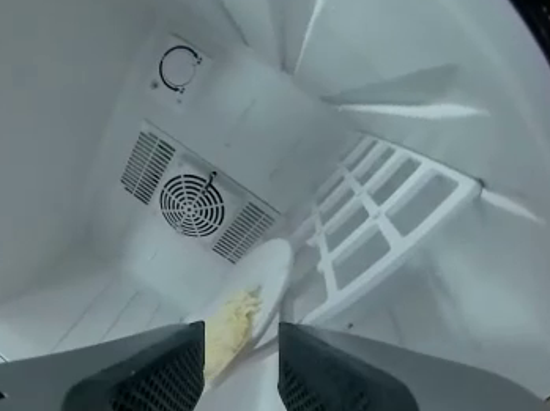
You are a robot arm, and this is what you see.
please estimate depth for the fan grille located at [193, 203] The camera is 10.6 in from the fan grille located at [193, 203].
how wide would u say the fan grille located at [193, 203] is Something like 3.2 in.
